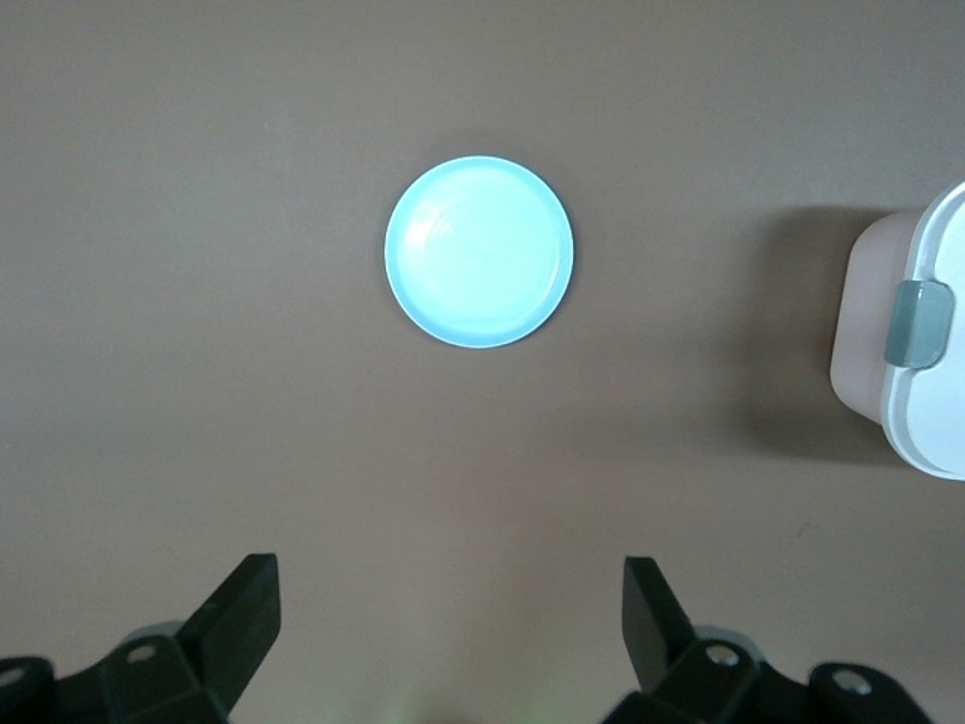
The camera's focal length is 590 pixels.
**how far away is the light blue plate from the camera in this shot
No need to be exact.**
Around 580 millimeters

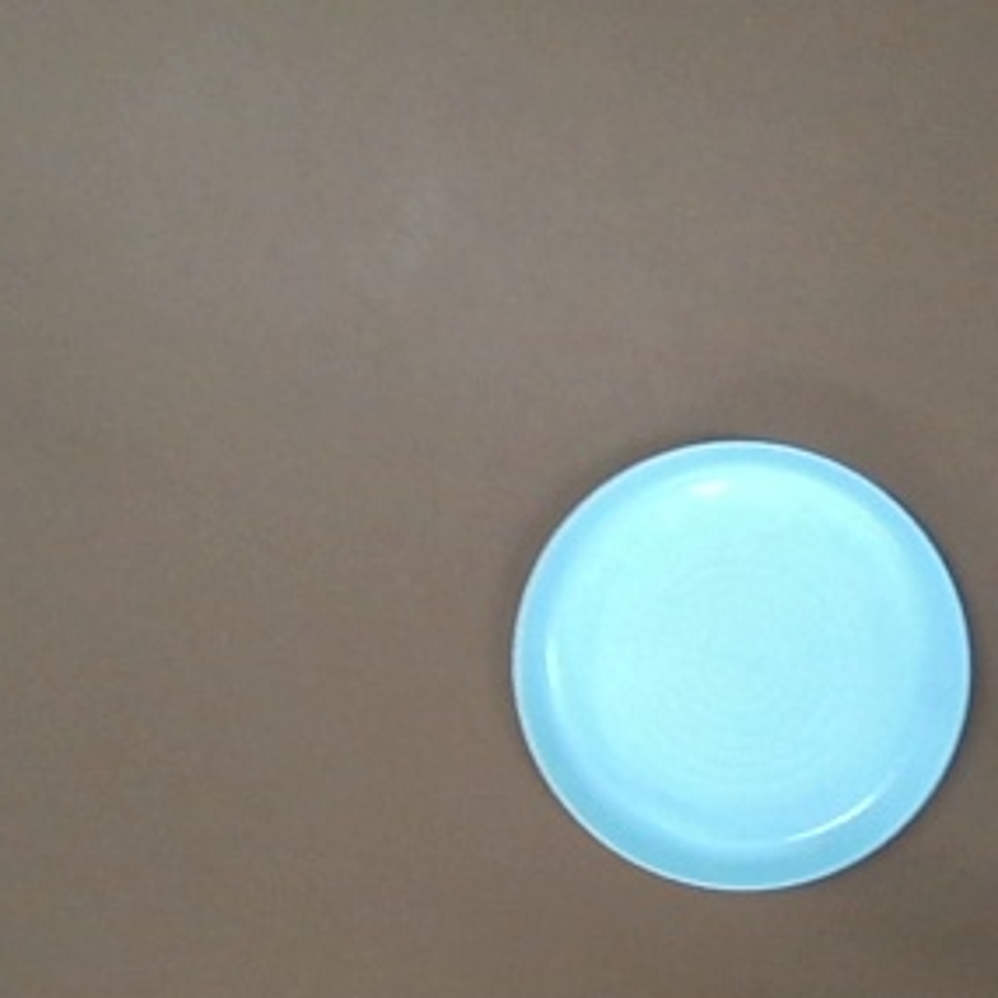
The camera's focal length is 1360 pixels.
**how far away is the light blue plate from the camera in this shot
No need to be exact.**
Around 566 millimeters

